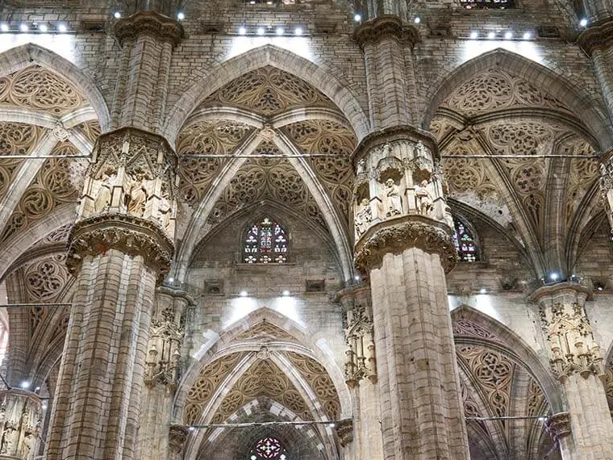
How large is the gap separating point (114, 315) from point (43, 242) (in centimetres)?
985

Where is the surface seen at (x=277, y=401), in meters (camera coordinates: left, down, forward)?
(0.94, 5.63, 25.66)

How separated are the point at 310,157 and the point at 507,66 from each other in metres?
5.65

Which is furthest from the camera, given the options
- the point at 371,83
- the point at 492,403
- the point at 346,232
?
the point at 492,403

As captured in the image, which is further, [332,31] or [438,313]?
[332,31]

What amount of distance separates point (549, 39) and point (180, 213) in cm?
975

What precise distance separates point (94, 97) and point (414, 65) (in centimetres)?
624

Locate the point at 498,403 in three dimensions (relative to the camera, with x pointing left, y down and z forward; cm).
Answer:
(-588, 533, 2429)

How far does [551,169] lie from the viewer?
802 inches

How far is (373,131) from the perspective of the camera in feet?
46.0

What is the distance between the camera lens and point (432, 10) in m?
17.3

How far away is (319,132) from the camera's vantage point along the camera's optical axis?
2005 centimetres

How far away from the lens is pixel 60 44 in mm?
15820

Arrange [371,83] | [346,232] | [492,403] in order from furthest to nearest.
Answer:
[492,403]
[346,232]
[371,83]

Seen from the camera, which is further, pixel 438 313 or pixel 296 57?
pixel 296 57

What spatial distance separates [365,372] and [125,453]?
24.4ft

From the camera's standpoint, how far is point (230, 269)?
21.5 meters

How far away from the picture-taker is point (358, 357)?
1779 centimetres

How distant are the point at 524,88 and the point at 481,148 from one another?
249 centimetres

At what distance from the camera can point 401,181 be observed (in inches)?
521

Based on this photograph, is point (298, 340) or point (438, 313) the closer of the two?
point (438, 313)

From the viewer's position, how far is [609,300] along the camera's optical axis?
66.8 ft

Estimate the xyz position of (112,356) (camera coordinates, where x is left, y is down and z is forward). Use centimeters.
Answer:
(282, 183, 1123)
